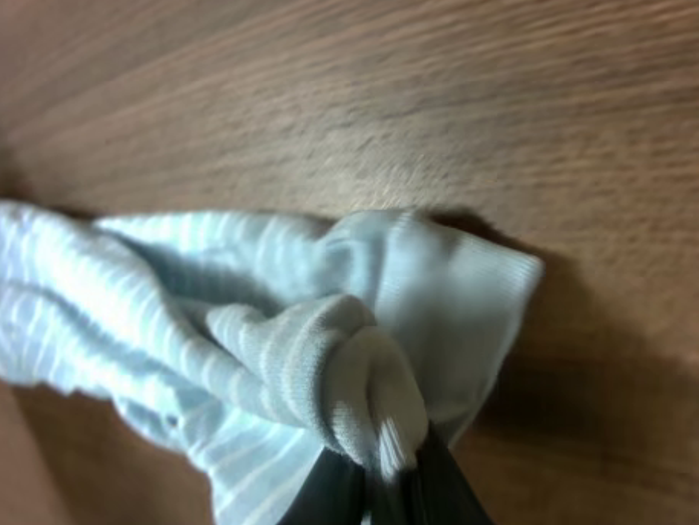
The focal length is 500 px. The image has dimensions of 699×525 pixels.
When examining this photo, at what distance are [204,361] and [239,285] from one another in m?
0.03

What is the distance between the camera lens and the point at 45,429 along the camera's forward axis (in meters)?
0.29

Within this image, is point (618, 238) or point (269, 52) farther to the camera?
point (269, 52)

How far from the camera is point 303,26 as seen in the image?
5.53 inches

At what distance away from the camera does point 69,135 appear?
23.7cm

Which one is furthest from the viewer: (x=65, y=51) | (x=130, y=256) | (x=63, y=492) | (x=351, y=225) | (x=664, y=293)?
(x=63, y=492)

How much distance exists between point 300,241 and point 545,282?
68mm

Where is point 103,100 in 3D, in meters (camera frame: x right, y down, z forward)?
(-0.102, -0.068, 0.215)

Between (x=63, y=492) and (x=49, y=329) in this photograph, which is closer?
(x=49, y=329)

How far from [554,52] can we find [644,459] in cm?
8.4

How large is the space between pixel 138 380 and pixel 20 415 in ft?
0.59

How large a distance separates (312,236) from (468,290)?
0.160 feet

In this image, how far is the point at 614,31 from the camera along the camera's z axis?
3.55 inches

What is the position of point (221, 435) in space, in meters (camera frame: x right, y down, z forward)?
(-0.042, 0.057, 0.170)

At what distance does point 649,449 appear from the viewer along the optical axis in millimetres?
93

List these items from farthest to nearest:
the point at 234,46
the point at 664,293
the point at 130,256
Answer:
the point at 130,256
the point at 234,46
the point at 664,293

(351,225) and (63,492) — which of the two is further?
(63,492)

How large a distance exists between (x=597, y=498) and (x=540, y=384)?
0.03 m

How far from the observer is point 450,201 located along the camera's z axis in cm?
11.6

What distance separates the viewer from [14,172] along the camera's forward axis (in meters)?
0.28

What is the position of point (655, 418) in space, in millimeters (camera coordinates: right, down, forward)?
(60, 31, 92)

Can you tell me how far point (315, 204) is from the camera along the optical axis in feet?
0.47

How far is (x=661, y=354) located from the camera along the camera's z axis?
3.55 inches
